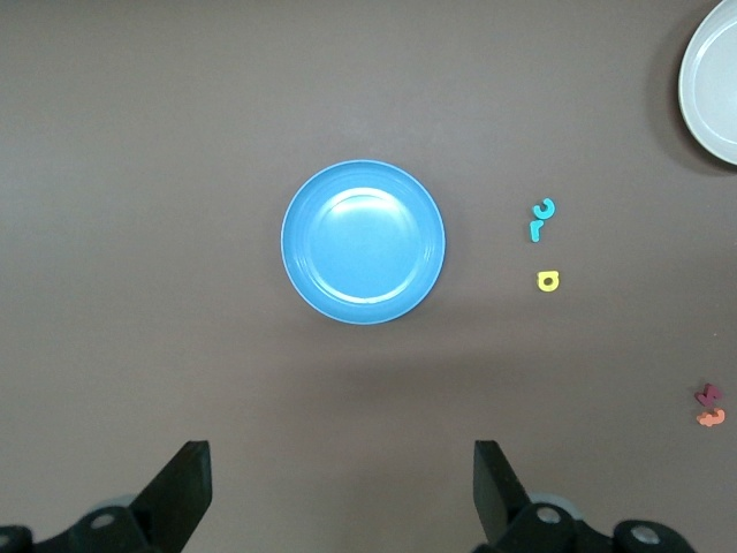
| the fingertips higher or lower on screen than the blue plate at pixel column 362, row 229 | Lower. |
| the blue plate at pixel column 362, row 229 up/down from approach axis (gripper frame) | 4 inches up. |
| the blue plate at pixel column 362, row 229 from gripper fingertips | 16 inches. |
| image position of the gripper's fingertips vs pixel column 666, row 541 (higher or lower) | Higher. |
